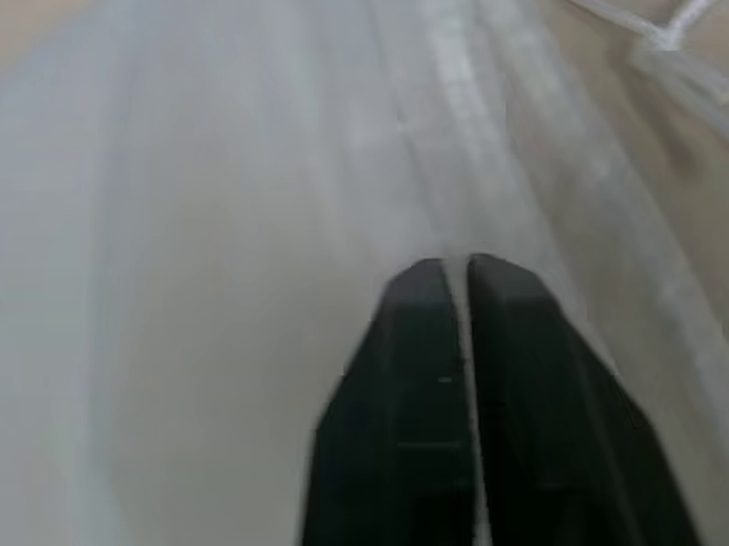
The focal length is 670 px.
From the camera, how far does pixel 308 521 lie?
0.202 feet

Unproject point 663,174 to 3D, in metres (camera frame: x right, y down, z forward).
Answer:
(0.050, -0.016, 0.107)

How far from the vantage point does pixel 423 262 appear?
0.092 m

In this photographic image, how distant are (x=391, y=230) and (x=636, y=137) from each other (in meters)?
0.045

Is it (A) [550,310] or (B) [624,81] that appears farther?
(B) [624,81]

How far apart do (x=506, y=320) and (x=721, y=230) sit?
0.168 feet

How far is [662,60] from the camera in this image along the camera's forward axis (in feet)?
0.379

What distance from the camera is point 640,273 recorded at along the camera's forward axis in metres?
0.106

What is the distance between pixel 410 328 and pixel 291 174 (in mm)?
54

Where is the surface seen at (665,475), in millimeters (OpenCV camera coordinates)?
(28, 19, 61)

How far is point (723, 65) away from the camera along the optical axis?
113 mm

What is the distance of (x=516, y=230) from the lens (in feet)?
0.352

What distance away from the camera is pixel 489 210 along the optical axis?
4.25 inches

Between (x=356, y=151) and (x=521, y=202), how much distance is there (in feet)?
0.098

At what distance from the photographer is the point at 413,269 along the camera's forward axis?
9.0 cm

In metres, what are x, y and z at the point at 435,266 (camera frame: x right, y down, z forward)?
(0.010, -0.001, 0.091)

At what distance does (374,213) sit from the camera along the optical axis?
0.360 ft

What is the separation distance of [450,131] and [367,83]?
0.019 meters

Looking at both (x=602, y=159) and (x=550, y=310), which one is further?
(x=602, y=159)

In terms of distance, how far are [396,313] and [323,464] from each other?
19mm
